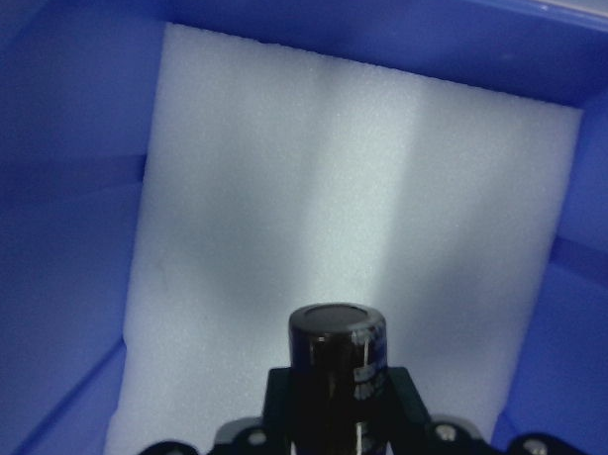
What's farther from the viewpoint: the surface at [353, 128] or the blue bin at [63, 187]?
surface at [353, 128]
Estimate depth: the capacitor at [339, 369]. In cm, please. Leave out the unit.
13.0
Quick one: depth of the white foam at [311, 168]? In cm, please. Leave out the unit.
21.1
